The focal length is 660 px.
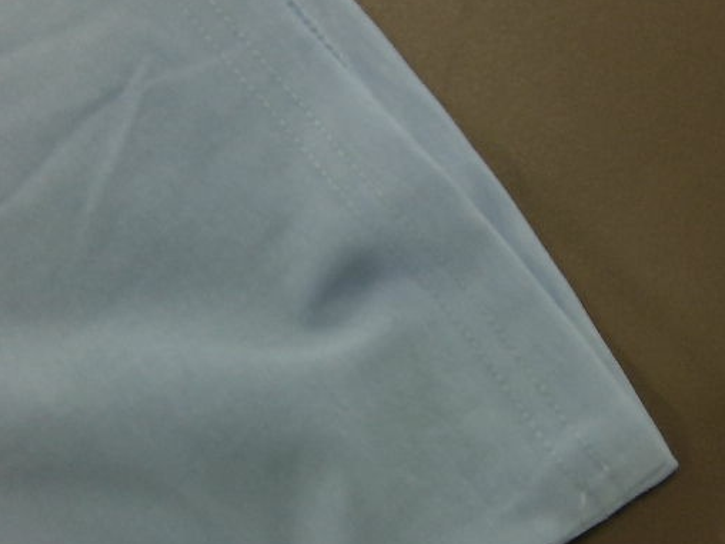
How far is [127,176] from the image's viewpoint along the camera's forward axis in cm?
15.9

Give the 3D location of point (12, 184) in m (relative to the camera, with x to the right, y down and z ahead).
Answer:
(-0.084, -0.021, 0.162)

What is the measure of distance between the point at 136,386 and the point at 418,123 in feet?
0.291

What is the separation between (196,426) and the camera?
15.0cm

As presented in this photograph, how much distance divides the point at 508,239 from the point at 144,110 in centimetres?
9.1

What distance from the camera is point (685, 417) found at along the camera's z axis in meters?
0.142

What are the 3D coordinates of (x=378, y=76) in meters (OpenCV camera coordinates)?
(0.004, -0.046, 0.156)

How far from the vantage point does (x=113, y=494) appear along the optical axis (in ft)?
0.495

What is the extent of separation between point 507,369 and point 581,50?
76 millimetres

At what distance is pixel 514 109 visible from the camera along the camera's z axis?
15.3 cm

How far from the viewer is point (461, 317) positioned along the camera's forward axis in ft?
0.484

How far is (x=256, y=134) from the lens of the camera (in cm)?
15.7

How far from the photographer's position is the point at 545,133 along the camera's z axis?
152 mm

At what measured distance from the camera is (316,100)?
156 mm

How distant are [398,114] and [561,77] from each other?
3.9 centimetres

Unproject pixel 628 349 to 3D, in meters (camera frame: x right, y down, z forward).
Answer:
(0.059, 0.017, 0.145)

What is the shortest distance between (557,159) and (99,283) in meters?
0.110

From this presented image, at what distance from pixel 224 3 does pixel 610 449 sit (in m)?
0.136
